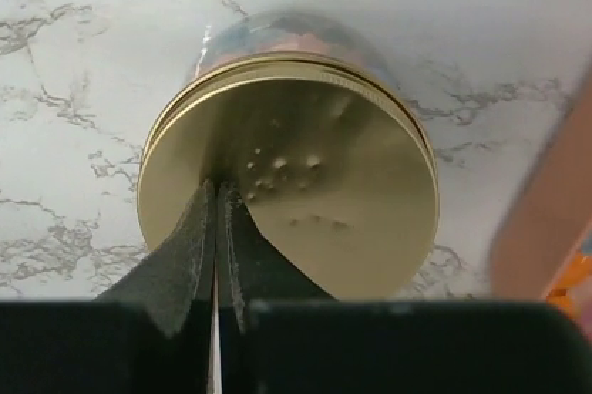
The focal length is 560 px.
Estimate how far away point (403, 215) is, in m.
0.151
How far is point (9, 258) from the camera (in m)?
0.252
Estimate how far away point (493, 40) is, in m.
0.195
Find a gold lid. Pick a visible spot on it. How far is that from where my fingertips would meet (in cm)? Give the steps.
Where the fingertips would meet: at (218, 204), depth ≈ 14.9 cm
Gold lid: at (330, 164), depth ≈ 14.5 cm
Ahead = object depth - fingertip depth = 14.5 - 14.9 = -0.4 cm
Right of the fingertips ≈ 2.9 cm
Down from the fingertips ≈ -1.1 cm
Distance = sqrt(ahead^2 + right^2 + down^2) = sqrt((-0.4)^2 + 2.9^2 + (-1.1)^2) = 3.1 cm
